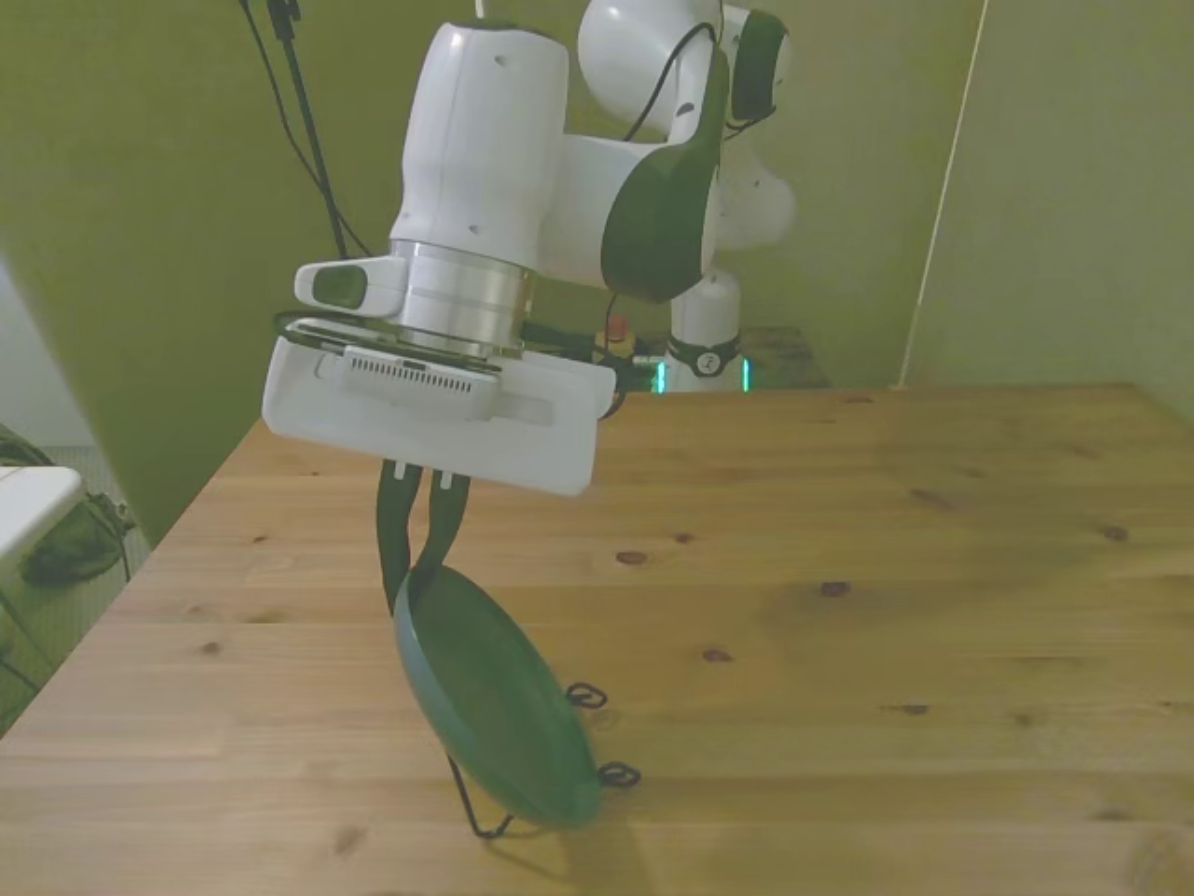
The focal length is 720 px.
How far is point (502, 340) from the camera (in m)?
0.409
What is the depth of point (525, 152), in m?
0.387
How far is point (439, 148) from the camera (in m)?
0.380
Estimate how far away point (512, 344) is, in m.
0.417
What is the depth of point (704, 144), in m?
0.470
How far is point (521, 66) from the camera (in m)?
0.377
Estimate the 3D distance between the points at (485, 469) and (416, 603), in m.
0.098
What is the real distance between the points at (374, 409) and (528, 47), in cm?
21.5
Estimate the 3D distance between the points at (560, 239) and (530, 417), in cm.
12.1
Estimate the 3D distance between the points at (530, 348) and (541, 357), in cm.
1.5
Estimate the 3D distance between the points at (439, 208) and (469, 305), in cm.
5.3
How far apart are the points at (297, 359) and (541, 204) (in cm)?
16.7
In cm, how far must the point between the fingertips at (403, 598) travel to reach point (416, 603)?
1.6
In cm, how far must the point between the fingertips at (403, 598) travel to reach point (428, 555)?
3.9
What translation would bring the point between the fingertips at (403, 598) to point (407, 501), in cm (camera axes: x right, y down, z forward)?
0.7, -6.3, -1.8
